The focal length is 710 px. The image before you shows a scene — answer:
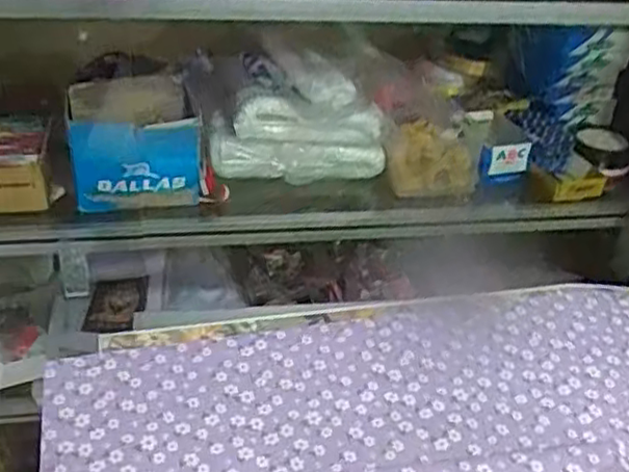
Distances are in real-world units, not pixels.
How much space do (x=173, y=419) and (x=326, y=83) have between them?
343 millimetres

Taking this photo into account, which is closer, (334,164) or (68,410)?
(68,410)

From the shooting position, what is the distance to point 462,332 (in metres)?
0.567

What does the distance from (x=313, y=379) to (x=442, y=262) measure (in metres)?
0.449

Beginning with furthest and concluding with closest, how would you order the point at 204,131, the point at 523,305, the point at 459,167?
the point at 459,167 → the point at 204,131 → the point at 523,305

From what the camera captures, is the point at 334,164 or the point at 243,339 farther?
the point at 334,164

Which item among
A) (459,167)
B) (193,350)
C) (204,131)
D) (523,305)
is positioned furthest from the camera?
(459,167)

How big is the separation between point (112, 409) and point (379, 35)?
58.3 centimetres

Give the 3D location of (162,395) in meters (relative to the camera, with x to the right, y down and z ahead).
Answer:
(-0.105, 0.110, 0.487)

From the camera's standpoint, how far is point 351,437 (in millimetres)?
473

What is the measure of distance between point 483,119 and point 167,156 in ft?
1.201

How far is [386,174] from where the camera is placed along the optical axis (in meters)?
0.744

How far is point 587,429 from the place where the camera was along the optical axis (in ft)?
1.620

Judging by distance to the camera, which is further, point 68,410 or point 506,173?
point 506,173

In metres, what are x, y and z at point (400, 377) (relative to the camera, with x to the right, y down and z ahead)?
(0.063, 0.104, 0.521)

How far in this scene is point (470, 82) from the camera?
0.885m

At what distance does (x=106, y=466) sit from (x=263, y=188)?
0.396 metres

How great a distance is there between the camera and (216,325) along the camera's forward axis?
54.2 cm

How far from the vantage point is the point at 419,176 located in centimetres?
74.4

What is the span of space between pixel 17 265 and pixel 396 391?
553mm

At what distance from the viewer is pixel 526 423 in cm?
49.6

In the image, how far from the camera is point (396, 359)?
537 millimetres

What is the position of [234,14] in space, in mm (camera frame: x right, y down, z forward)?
(-66, -184, 586)
